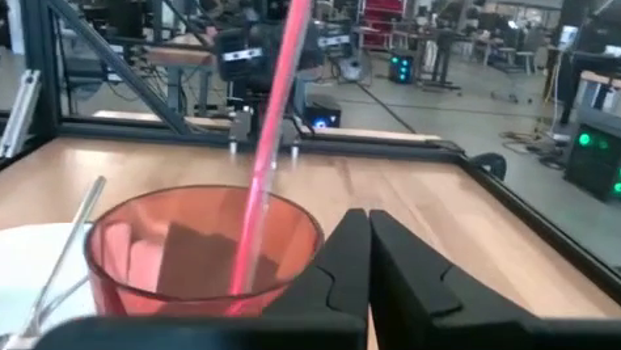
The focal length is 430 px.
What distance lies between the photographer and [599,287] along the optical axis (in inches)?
17.44

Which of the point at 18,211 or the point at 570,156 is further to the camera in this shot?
the point at 570,156

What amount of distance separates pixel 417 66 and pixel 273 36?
170.24 inches

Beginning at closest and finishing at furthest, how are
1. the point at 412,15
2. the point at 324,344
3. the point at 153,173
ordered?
the point at 324,344 < the point at 153,173 < the point at 412,15

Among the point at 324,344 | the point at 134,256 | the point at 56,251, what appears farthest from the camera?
the point at 56,251

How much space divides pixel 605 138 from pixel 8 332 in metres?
3.390

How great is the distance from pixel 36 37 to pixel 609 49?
3866 mm

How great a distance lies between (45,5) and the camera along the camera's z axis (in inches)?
25.94

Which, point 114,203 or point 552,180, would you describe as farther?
point 552,180

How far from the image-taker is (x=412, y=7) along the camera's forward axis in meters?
4.397

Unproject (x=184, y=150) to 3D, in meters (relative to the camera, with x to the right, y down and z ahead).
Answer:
(-0.211, -0.042, 0.715)

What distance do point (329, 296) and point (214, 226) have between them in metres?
0.136

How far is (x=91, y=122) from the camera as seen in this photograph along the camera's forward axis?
0.768m

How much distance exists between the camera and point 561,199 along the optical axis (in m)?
2.770

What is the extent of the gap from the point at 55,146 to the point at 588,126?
3.338 m

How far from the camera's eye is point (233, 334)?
0.034 meters

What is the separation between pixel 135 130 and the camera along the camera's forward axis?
744 mm

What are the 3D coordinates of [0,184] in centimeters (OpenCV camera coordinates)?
(-39.8, 1.2, 55.1)

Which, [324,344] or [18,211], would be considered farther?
[18,211]

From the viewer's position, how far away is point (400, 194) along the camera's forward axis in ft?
2.031

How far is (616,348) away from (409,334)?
0.038 metres

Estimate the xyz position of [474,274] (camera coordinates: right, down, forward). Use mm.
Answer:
(174, 105, 443)

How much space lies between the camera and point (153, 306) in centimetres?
12.7
